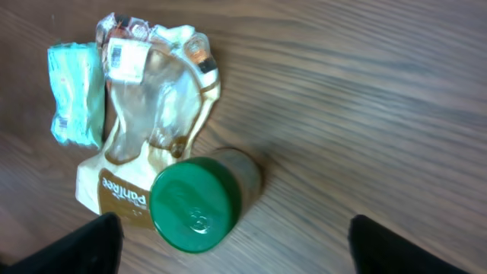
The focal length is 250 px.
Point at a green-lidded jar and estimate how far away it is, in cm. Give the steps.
Pixel: (205, 190)
Endpoints: (173, 164), (234, 224)
Span in the image = sqrt((234 - 173)^2 + (224 - 164)^2) = 86 px
True span: about 5.8 cm
Distance = focal length * true span / span in the image = 250 * 5.8 / 86 = 16.9 cm
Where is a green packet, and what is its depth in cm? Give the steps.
Pixel: (77, 77)
Endpoints: (75, 43), (79, 144)
Span in the image = sqrt((79 - 75)^2 + (144 - 43)^2) = 101 px
True span: about 12.0 cm
Distance = focal length * true span / span in the image = 250 * 12.0 / 101 = 29.7 cm
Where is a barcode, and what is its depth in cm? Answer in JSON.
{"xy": [117, 48], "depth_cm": 24.5}
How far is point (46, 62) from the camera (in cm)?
33.2
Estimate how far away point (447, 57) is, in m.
0.185
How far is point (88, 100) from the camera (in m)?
0.275
